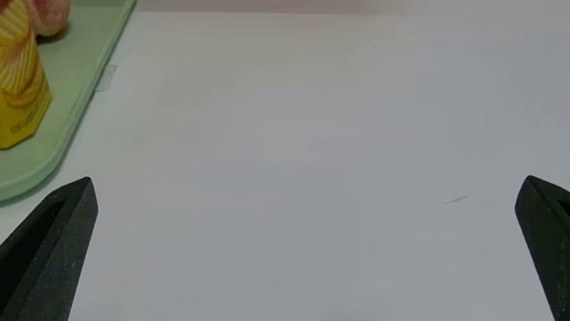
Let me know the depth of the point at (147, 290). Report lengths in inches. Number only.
8.5
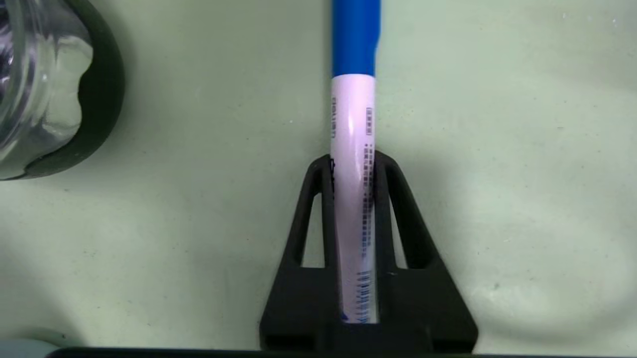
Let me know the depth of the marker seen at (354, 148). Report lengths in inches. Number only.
4.5
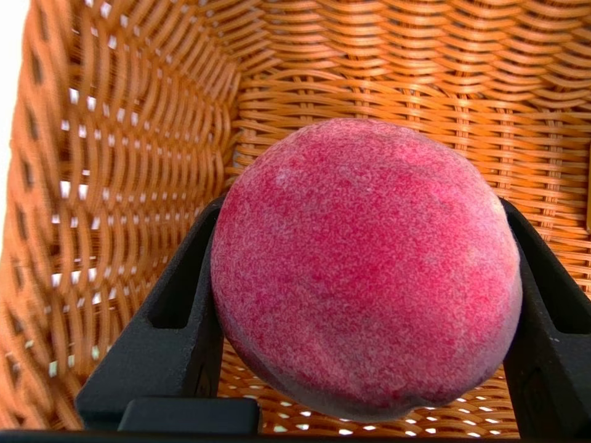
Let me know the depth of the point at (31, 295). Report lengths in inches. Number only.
4.1
